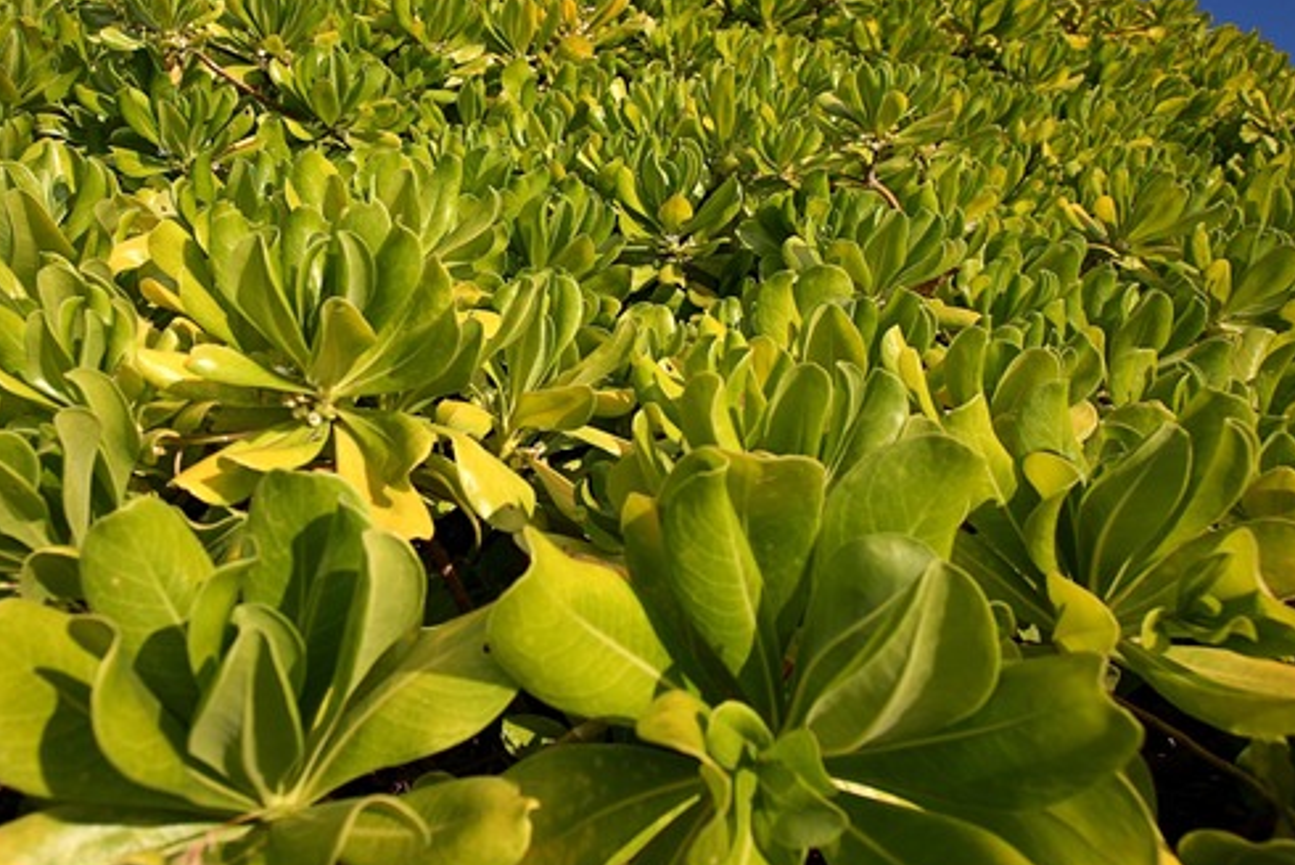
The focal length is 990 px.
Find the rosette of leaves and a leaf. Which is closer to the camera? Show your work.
Rosette of leaves: at (307, 350), depth ~ 53.4 cm
Leaf: at (1010, 744), depth ~ 36.6 cm
Compare the depths: 36.6 < 53.4
Closer to the camera: leaf
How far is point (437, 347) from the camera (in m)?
0.517
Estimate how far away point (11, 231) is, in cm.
60.2
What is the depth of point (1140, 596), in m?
0.466
